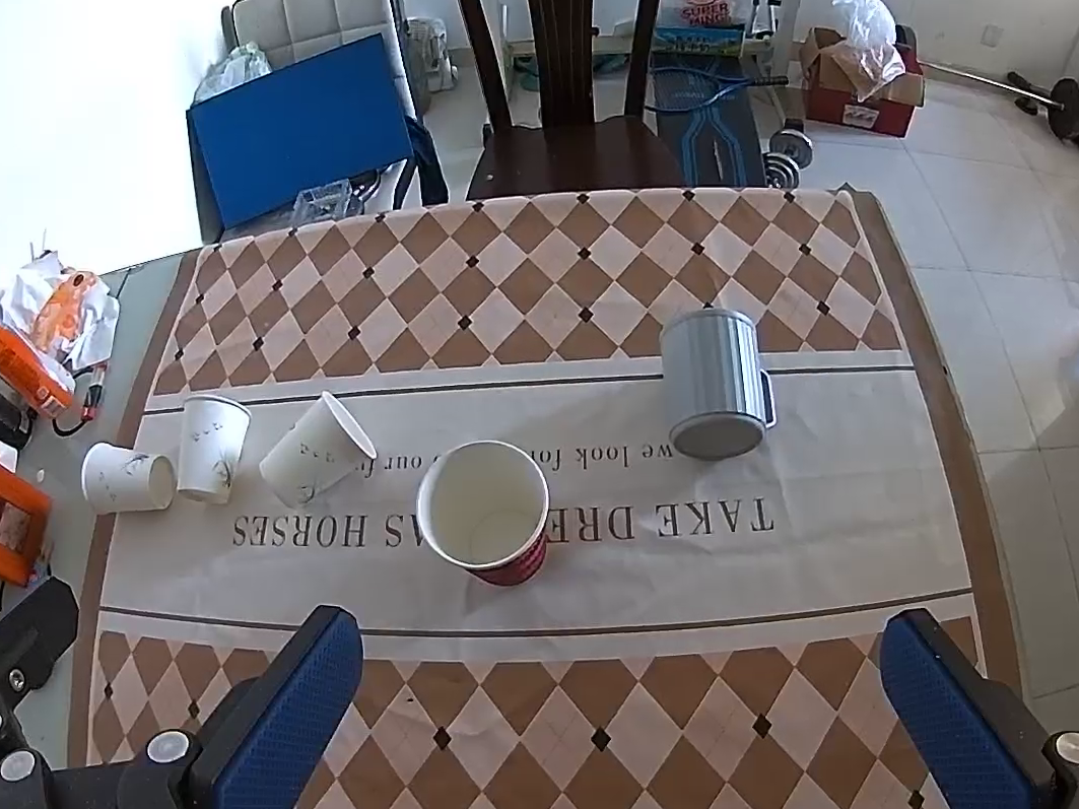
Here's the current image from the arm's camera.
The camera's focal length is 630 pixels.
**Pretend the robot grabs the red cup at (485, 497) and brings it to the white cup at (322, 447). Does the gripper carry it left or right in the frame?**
left

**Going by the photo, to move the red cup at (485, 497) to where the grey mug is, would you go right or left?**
right

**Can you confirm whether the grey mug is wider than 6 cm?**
yes

